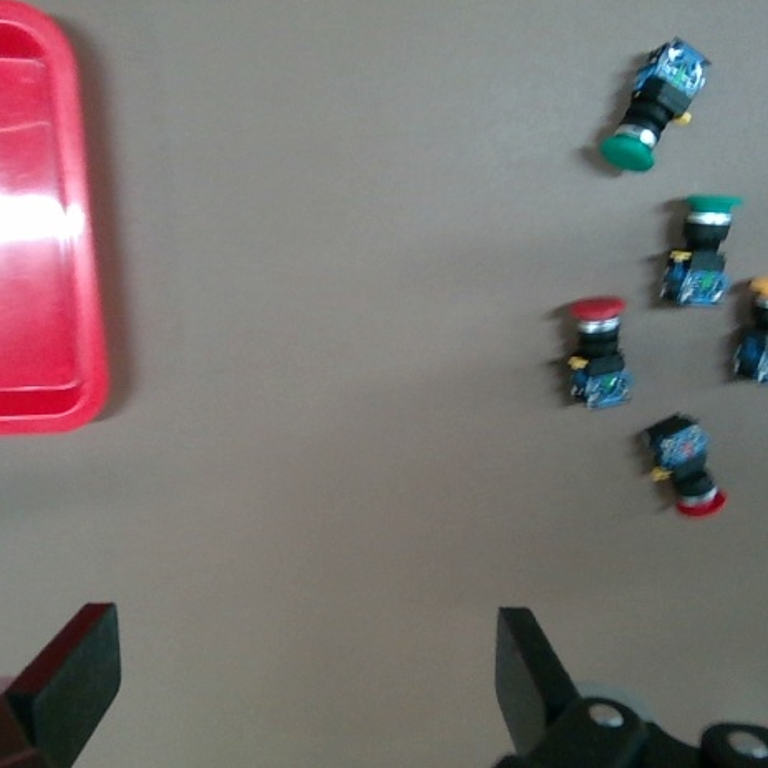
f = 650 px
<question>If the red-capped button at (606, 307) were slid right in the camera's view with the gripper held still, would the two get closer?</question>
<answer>no</answer>
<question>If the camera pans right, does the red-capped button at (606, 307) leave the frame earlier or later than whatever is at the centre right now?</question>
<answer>later</answer>
